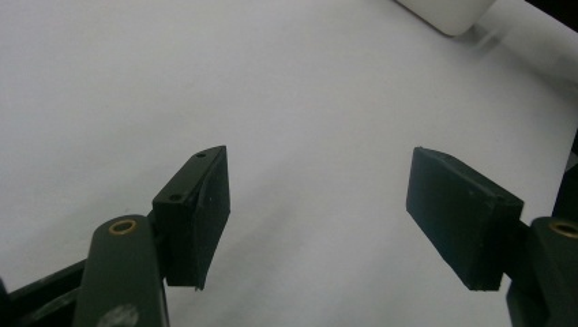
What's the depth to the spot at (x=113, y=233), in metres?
0.068m
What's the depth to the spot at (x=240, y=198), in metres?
0.162m
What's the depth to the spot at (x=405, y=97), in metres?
0.246m
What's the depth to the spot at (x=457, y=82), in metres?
0.279m
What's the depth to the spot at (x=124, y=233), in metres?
0.068m
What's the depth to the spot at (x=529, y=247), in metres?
0.066m
